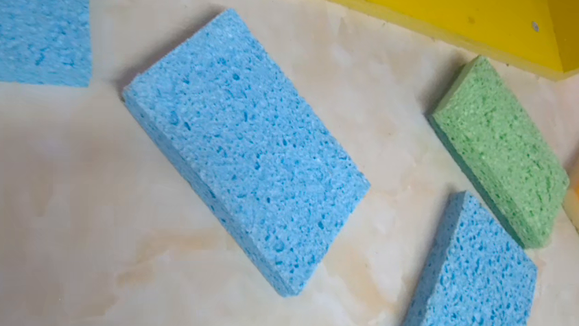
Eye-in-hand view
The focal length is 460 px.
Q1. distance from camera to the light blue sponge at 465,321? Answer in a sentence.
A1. It's about 26.3 centimetres away.

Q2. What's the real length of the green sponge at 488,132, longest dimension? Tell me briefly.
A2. Best guess, 11.7 centimetres.

